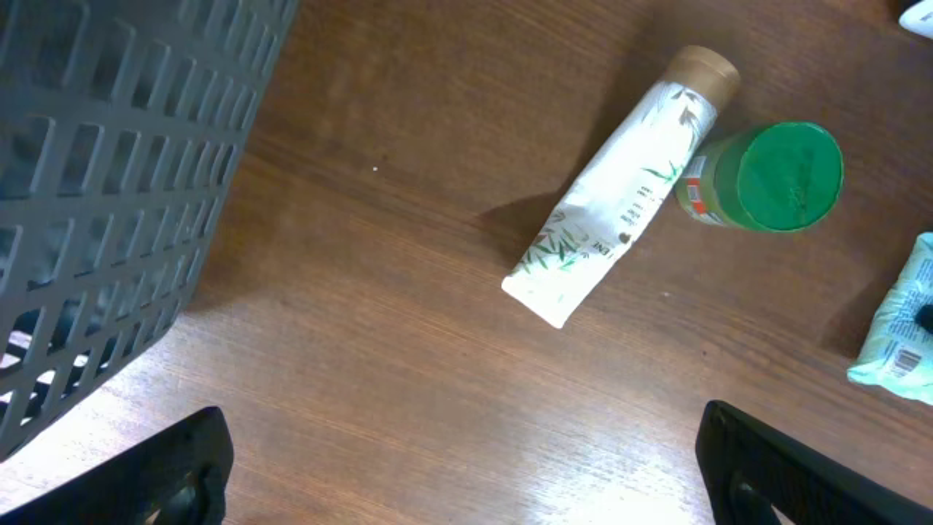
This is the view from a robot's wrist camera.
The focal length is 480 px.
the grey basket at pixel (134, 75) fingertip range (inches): 7.2
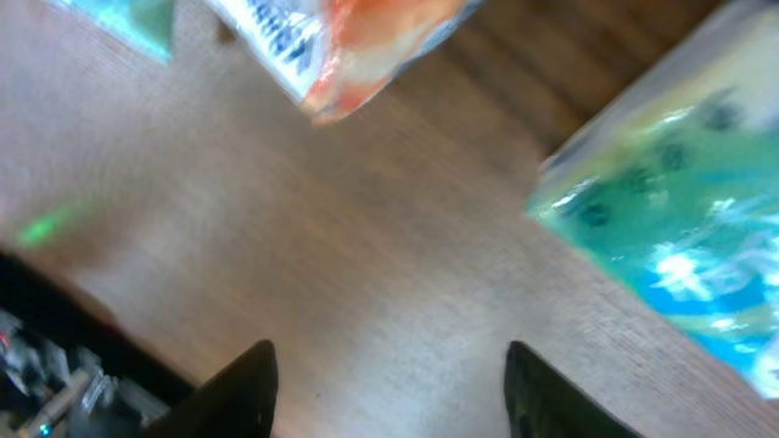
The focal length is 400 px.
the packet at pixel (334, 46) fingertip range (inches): 2.8
